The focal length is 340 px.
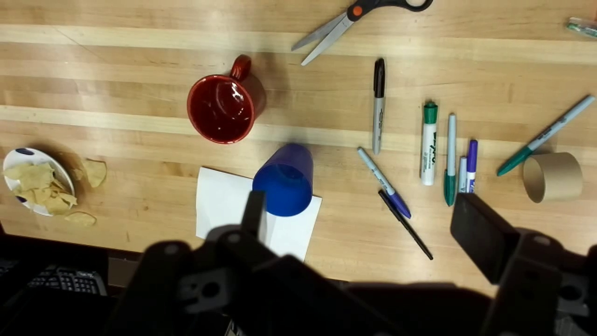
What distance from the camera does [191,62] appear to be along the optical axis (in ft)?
1.646

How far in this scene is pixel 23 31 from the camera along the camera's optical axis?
0.523 metres

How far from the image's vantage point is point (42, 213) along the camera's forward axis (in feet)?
2.136

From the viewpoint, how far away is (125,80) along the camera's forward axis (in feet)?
1.740

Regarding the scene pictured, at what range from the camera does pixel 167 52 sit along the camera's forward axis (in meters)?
0.501

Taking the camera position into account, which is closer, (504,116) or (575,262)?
(575,262)

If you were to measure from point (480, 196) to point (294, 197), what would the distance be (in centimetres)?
27.8

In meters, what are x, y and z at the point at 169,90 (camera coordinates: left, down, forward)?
(0.199, -0.119, 0.525)

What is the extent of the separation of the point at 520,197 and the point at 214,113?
45.9 centimetres

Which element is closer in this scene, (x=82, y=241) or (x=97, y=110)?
(x=97, y=110)

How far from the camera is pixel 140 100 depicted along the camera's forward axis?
540mm

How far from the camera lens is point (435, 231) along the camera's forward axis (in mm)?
543

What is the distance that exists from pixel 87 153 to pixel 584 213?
0.791m

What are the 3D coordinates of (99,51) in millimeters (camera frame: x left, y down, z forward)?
(301, -177, 517)

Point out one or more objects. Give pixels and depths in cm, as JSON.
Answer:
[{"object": "brown tape roll", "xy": [559, 177], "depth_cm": 42.0}, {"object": "worktop", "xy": [326, 108], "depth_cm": 49.6}]

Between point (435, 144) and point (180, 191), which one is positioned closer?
point (435, 144)

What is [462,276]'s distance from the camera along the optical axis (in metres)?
0.563

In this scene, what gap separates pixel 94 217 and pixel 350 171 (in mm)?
499
